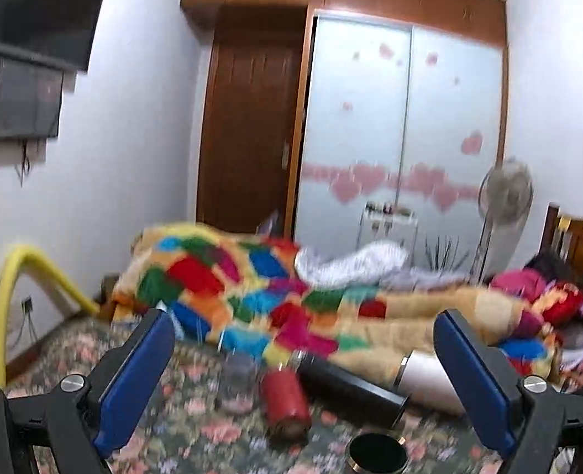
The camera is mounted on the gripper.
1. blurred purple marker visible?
no
2. Give a pixel on a floral tablecloth, and its distance along the optical axis in meters.
column 204, row 466, 0.36 meters
